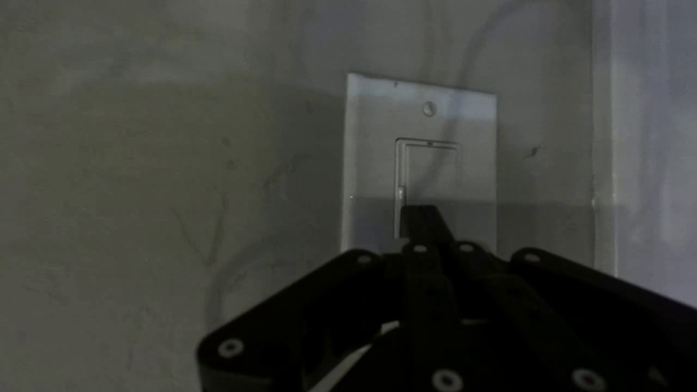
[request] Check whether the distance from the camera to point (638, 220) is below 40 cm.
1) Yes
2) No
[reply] 1)
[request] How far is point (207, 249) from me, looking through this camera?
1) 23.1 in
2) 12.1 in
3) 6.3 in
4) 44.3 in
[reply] 3)
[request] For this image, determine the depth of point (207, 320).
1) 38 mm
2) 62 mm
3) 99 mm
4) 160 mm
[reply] 4)
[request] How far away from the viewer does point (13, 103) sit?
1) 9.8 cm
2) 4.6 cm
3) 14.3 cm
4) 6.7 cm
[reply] 3)
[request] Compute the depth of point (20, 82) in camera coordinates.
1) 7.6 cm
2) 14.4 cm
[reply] 2)
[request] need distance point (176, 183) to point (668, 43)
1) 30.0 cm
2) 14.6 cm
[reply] 1)
